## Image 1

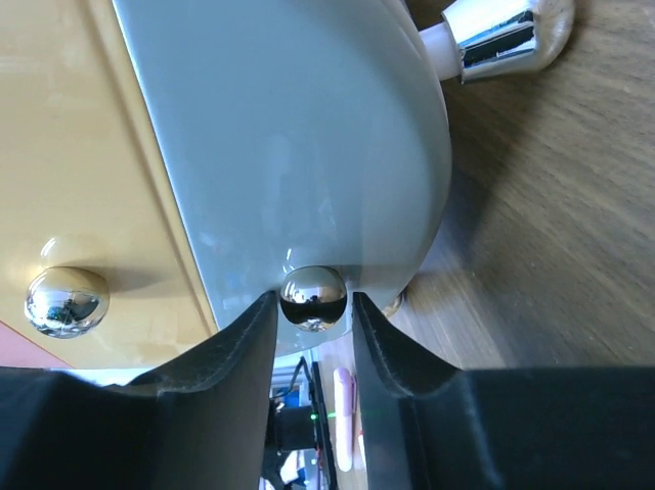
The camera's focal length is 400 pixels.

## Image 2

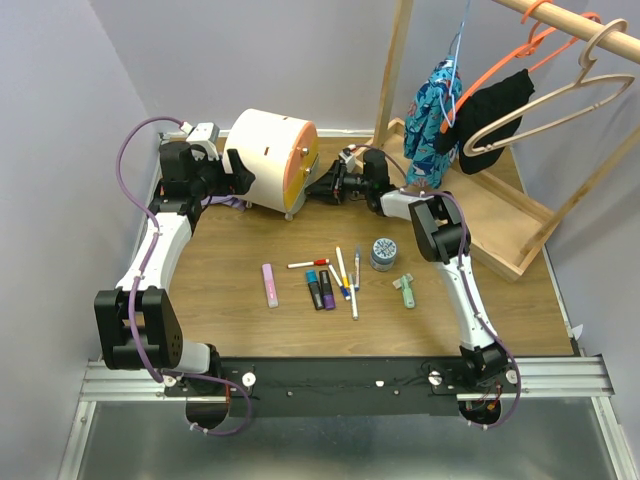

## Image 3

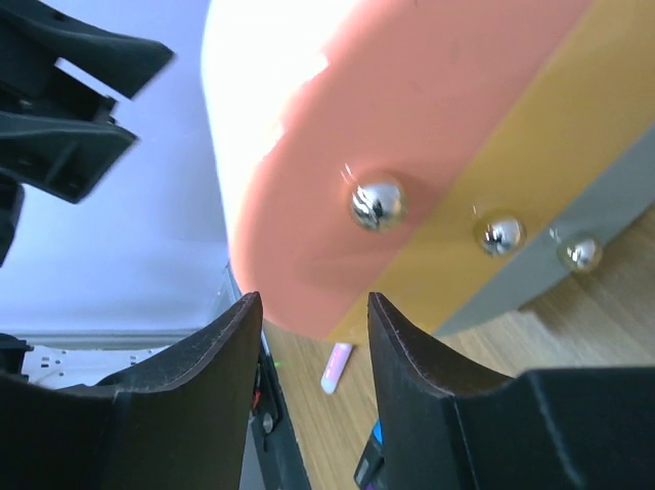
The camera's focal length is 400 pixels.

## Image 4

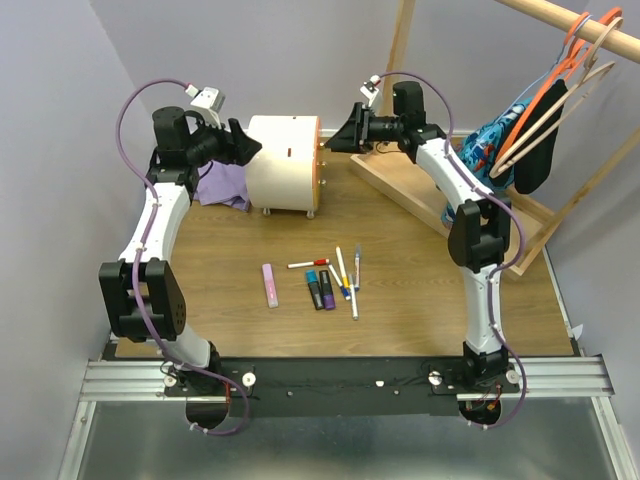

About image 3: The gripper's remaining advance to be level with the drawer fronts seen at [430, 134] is 5.1 centimeters.
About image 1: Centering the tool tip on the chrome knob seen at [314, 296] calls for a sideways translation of 0.1 centimeters to the right.
